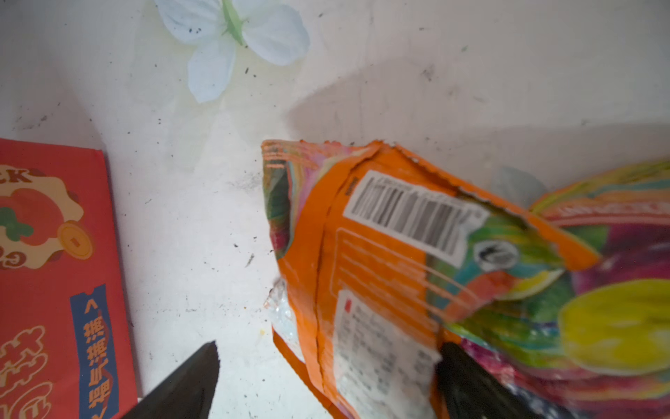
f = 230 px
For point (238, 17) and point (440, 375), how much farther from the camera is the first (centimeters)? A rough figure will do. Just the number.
6
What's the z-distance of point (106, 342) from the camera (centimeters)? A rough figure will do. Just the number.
18
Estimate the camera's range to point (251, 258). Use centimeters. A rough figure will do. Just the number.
16
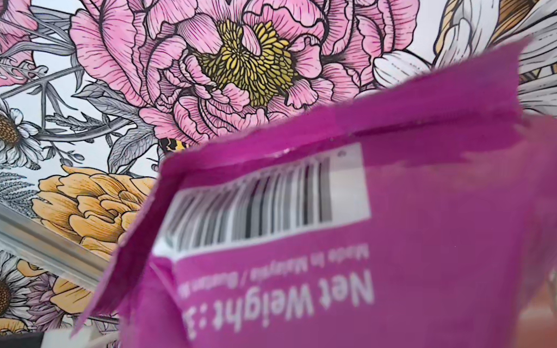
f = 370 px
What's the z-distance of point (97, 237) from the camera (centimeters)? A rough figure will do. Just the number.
65
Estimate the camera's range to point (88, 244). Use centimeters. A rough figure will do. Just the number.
67
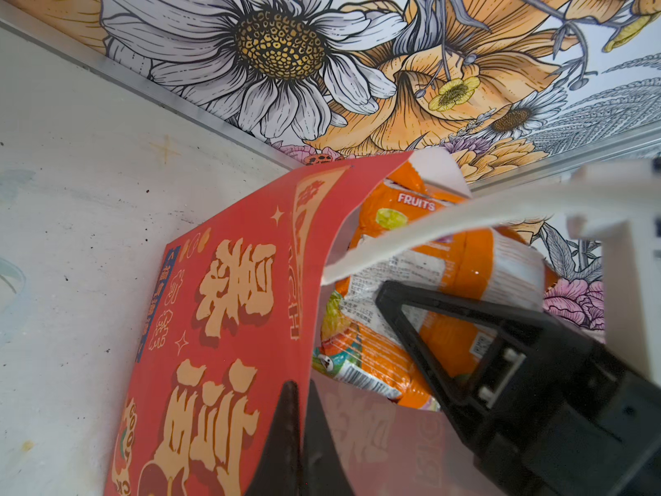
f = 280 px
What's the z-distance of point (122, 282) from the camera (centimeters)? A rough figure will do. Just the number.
24
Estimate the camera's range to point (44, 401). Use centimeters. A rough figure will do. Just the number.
19
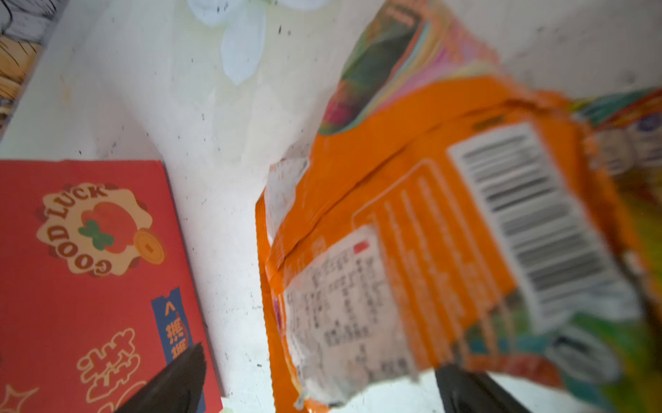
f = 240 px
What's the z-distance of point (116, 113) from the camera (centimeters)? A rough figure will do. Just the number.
21
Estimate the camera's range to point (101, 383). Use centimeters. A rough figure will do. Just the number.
12
